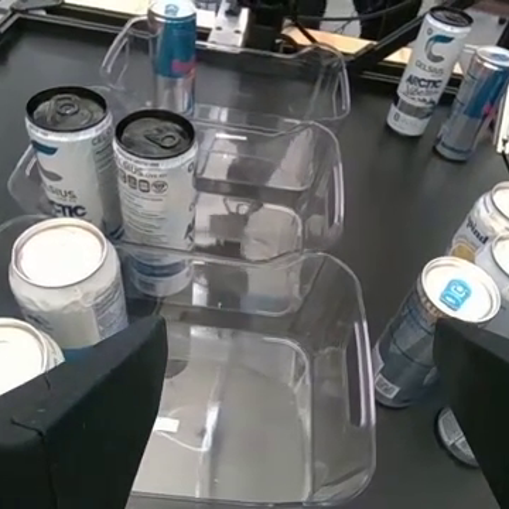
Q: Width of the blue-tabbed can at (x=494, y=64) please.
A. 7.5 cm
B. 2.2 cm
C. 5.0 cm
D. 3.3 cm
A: C.
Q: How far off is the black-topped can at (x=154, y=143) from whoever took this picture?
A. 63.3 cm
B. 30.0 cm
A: B.
